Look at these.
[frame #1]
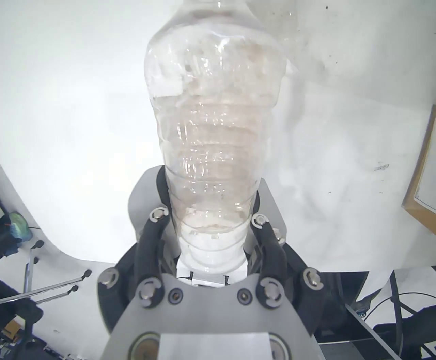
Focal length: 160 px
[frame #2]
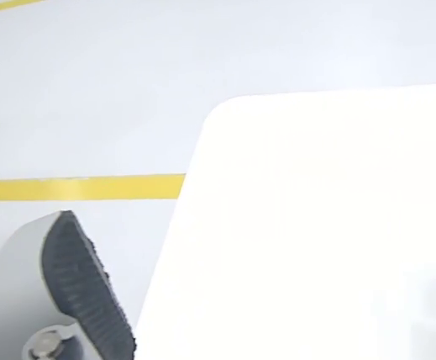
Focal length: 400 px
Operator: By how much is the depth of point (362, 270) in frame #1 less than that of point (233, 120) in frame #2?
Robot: 379 mm
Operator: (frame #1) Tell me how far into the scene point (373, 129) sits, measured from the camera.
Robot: about 121 mm
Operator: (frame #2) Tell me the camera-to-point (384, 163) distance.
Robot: about 447 mm
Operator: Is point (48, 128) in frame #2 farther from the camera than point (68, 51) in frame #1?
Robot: yes
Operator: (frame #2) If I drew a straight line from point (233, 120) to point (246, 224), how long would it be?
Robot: about 172 mm
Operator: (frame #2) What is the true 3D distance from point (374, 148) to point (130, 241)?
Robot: about 992 mm
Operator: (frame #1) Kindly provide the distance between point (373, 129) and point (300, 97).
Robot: about 67 mm
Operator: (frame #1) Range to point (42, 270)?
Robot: about 1469 mm
